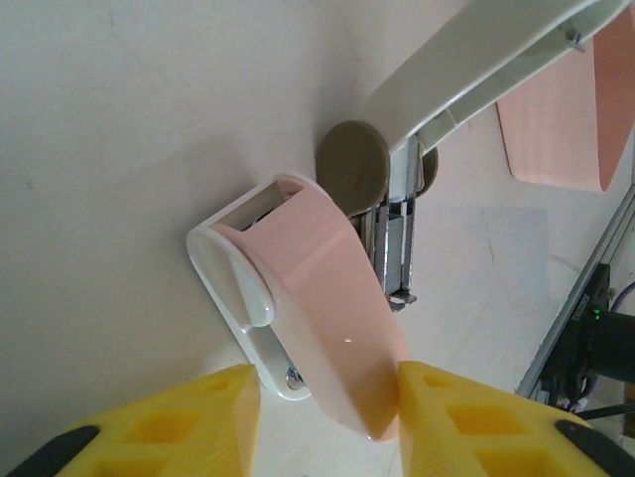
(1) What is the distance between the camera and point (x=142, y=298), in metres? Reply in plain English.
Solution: About 0.086 m from the camera.
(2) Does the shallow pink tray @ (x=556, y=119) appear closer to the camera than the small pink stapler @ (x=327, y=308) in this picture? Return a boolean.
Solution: false
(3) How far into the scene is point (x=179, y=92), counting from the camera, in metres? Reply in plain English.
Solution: Estimated at 0.087 m.
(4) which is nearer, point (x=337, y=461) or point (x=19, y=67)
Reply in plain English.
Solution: Point (x=19, y=67), by the look of it.
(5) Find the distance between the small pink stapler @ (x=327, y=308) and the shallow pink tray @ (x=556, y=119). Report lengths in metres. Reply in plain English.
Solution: It's about 0.167 m.
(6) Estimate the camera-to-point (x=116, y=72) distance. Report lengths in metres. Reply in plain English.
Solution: Maybe 0.078 m.
